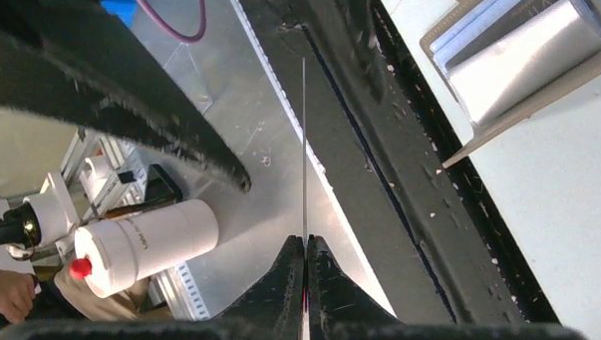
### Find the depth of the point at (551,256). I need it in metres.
0.307 m.

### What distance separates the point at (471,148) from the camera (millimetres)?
265 mm.

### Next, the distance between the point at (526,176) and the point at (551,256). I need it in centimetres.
6.2 cm.

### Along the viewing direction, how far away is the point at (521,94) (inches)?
11.4 in.

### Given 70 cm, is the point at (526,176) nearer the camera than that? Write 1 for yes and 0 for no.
1

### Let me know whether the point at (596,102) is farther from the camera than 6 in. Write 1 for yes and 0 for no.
1

